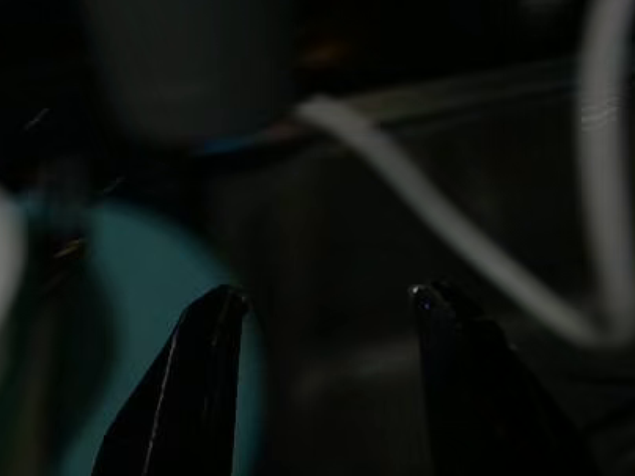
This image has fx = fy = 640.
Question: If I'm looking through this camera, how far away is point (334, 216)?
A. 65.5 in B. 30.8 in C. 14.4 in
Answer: C

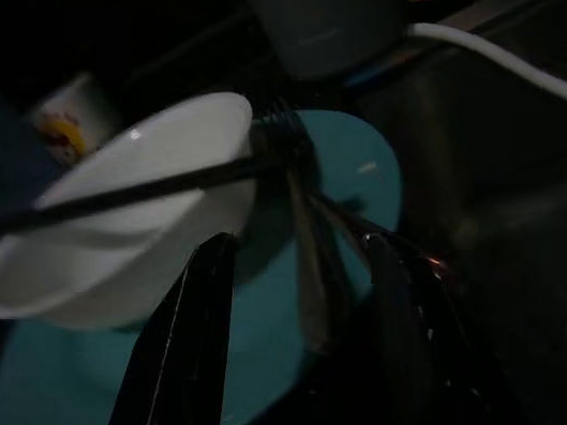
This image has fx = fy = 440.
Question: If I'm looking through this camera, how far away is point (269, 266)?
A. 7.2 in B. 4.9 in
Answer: A

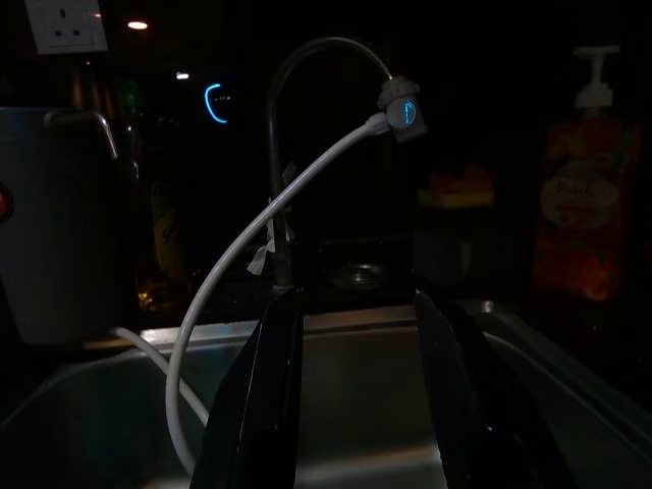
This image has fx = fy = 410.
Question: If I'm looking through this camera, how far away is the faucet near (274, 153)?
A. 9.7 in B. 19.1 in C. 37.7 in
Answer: B

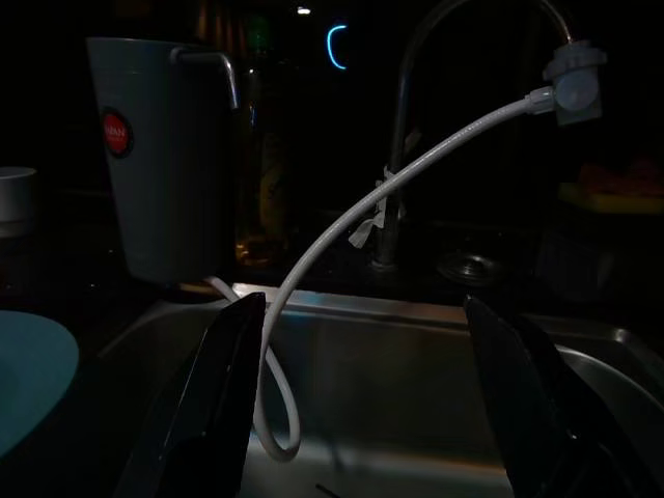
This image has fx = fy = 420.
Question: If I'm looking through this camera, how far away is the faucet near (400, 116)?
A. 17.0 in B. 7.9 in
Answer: A

